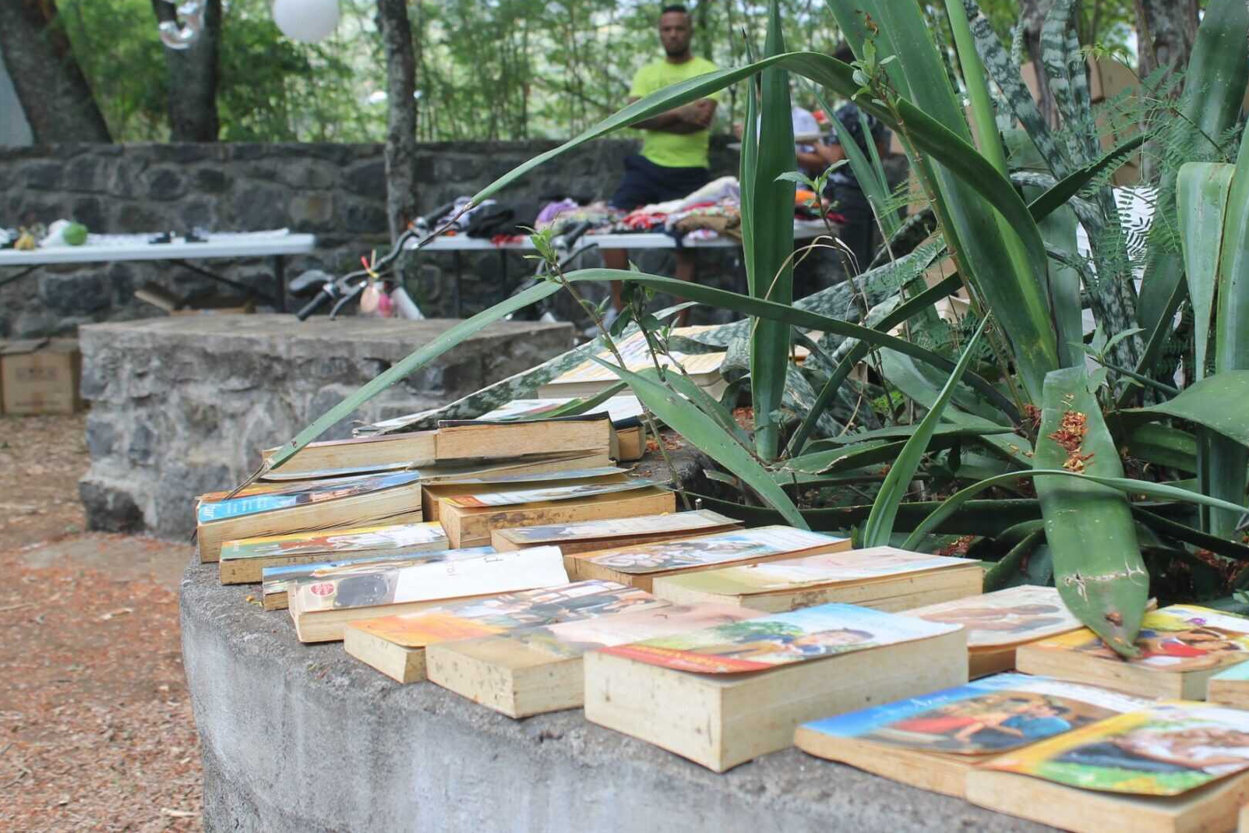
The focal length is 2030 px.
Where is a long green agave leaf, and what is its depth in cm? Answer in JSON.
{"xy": [768, 237], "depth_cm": 251.0}
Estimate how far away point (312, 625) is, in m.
2.03
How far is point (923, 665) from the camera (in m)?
1.87
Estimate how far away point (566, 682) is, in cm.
187.2
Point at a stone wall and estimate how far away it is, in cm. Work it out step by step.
Pixel: (252, 397)
Endpoints: (89, 439), (567, 325)
Size in pixels = sqrt((567 - 89)**2 + (439 - 325)**2) = 491 px
Actual size ~ 103.3 cm
Depth = focal length * actual size / size in pixels = 2030 * 103.3 / 491 = 427.1 cm
